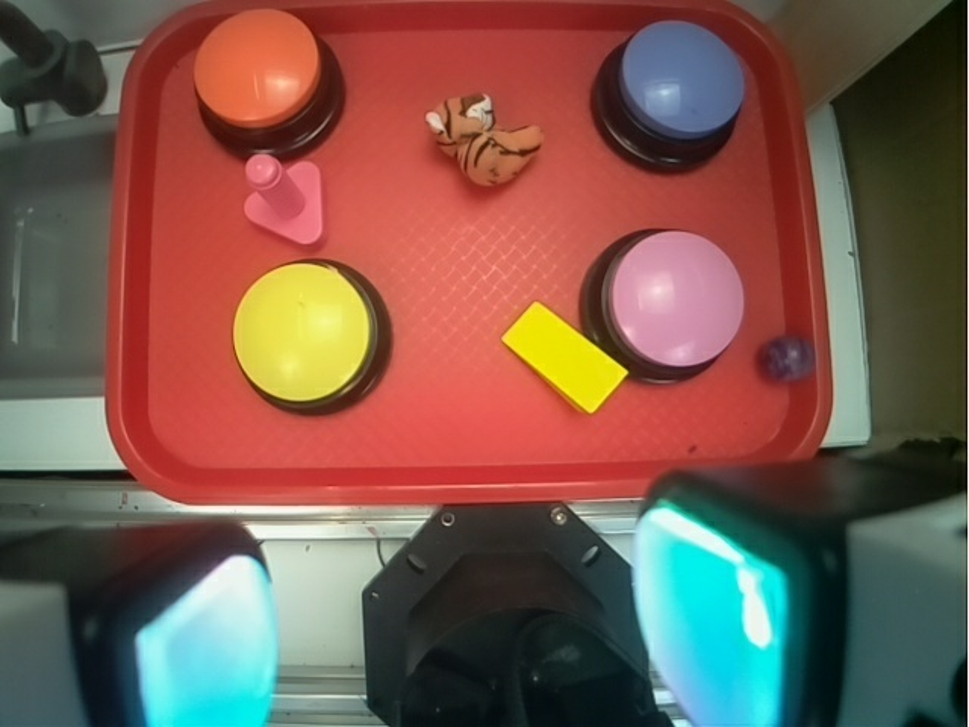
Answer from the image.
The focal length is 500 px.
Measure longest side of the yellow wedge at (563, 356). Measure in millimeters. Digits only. 65
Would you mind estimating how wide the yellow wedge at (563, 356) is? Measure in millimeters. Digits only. 31
